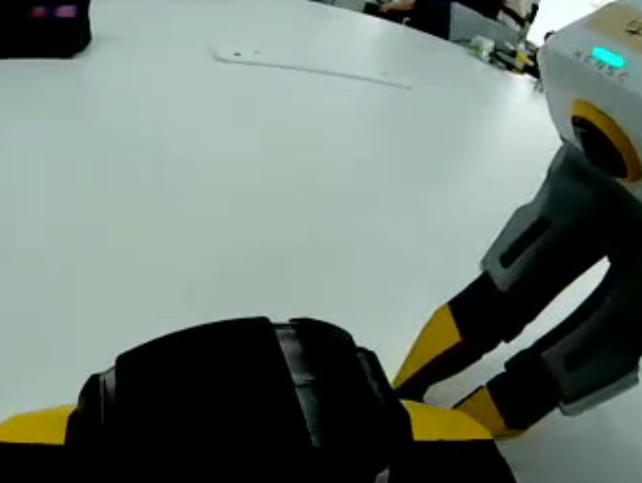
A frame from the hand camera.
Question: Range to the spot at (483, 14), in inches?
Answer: approximately 50.4 in

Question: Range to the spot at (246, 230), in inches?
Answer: approximately 9.3 in

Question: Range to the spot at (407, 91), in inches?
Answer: approximately 22.2 in

